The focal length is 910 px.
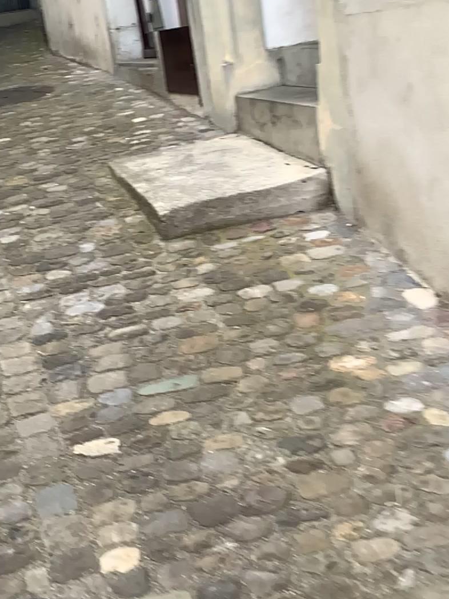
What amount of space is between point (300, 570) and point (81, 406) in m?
0.81

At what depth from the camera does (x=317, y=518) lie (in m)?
1.88

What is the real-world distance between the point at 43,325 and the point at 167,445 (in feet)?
2.50

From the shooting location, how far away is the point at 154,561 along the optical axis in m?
1.80

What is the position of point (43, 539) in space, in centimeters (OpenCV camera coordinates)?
(-37, 49, 188)

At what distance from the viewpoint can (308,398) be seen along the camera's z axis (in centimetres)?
229

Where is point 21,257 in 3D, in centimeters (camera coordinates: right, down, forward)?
(-73, -15, 325)

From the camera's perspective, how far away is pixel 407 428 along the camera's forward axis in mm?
2135

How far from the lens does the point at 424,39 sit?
248cm

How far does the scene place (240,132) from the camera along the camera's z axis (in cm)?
427

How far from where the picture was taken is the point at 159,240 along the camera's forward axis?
325cm

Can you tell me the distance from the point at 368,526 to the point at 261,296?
3.52 ft

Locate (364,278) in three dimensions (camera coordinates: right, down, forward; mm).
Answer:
(432, -65, 2826)

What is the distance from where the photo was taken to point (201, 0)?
4365 millimetres

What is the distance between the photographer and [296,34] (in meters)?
4.37
